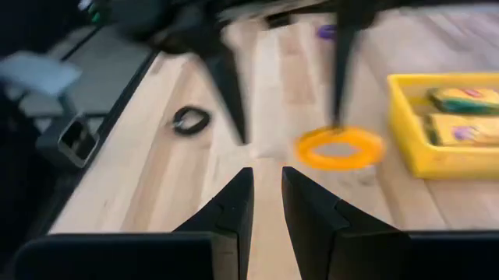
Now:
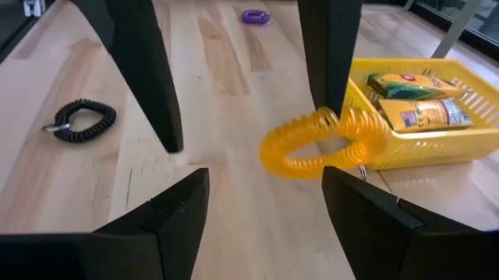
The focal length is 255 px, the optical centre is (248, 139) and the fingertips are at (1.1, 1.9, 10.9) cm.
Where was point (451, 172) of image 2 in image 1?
out of view
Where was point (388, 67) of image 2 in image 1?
[450, 82]
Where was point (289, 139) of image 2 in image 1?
[308, 144]
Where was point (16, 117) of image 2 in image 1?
[152, 115]
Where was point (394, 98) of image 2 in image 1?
[452, 113]
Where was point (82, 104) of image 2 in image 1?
[191, 108]
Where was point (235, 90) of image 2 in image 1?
[303, 100]
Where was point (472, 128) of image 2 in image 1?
out of view
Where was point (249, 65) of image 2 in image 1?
[318, 78]
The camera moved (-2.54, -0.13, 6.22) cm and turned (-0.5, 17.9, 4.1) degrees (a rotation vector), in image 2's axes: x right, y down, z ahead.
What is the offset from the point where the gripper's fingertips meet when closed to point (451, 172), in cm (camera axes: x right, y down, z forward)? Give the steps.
In image 1: out of view, so can't triangulate
Depth by eye ≈ 23.8 cm
Right of the camera ≈ 19.1 cm
Down from the camera ≈ 3.1 cm
From the fingertips = (right, down, depth) - fingertips = (19.1, 3.1, 23.8) - (1.1, 1.9, 10.9) = (18.0, 1.2, 12.9) cm
Between the fingers? no
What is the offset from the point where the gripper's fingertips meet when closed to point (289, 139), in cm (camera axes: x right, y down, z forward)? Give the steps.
In image 1: (308, 144)
Lens distortion: small
With the camera's turn undone = (308, 144) rotated by (0.5, -17.9, -4.1) degrees = (227, 140)
Shift in x = 227 - 289 = -62 px
Pixels from centre = 227 - 248 = -21 px
Depth = (focal length × move right - pixels from centre × move ahead) / shift = (255 × (-2.54) - (-21) × 6.22) / (-62) = (-647.7 - (-130.62)) / (-62) = -517.08 / (-62) = 8.3 cm
Right of the camera = (x - centre x) × depth / focal length = (289 - 248) × 8.3 / 255 = 1.3 cm
Down from the camera = (y - centre y) × depth / focal length = (139 - 139) × 8.3 / 255 = 0.0 cm
From the fingertips = (right, down, depth) - fingertips = (1.3, 0.0, 8.3) - (1.1, 1.9, 10.9) = (0.2, -1.9, -2.6) cm
Between the fingers? no
